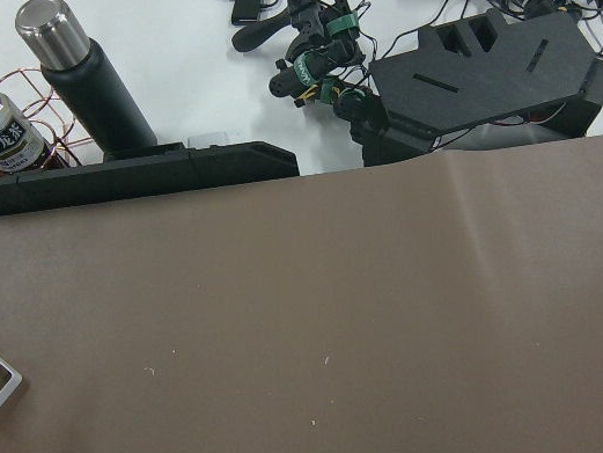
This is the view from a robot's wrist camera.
Q1. Say which is more distant from the camera: the surface at 171,24 or the surface at 219,336.
A1. the surface at 171,24

Q2. Say which is more distant from the camera: the surface at 125,211 or the surface at 403,410.
A2. the surface at 125,211

Q3. distance the surface at 119,357 and the surface at 219,336
In millimeters, please.
A3. about 96 millimetres

Q4. Is the surface at 119,357 nearer than 370 millimetres to the camera or not?
A4. no

